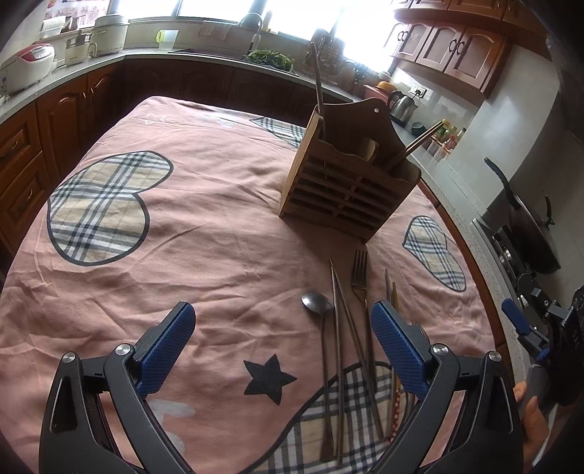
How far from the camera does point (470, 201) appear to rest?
2.228 ft

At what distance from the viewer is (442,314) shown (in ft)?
0.926

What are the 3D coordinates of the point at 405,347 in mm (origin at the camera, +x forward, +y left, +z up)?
(75, -51, -45)

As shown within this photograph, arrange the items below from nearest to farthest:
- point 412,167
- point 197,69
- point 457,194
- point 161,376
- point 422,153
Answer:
point 161,376
point 412,167
point 457,194
point 422,153
point 197,69

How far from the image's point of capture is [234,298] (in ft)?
0.653

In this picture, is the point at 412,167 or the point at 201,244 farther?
the point at 412,167

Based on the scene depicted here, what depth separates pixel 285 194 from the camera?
29.0cm

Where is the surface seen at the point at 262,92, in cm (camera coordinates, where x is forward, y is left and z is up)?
(108.6, 10.7, 84.0)

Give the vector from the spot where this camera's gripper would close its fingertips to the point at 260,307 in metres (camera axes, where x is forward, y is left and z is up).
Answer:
(0.072, 0.019, -0.029)

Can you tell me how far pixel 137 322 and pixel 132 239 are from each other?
0.088 meters

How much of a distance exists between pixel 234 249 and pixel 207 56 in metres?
1.262

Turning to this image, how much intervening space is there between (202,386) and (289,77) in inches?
53.12

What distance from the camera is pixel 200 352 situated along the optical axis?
15.6cm

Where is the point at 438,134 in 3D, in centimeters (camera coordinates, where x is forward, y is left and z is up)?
(101.6, -96.4, 63.9)

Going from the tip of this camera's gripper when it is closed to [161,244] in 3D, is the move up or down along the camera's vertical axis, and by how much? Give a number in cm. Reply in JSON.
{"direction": "up", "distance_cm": 3.0}

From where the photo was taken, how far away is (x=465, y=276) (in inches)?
14.83

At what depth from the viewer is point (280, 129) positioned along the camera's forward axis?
0.499m

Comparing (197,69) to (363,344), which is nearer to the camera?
(363,344)

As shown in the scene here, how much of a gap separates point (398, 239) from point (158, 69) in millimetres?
1420

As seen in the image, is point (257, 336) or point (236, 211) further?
point (236, 211)

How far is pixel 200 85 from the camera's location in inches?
39.60

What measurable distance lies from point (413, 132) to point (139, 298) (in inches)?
62.79

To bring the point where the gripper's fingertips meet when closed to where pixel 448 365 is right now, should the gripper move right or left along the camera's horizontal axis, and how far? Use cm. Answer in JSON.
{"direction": "right", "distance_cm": 6.0}

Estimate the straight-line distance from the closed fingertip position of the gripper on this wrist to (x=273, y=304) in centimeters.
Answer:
8.4

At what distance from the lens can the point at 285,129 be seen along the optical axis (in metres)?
0.508

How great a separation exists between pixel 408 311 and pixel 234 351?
0.766ft

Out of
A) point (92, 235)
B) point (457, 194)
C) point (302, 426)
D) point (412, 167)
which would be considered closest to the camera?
point (302, 426)
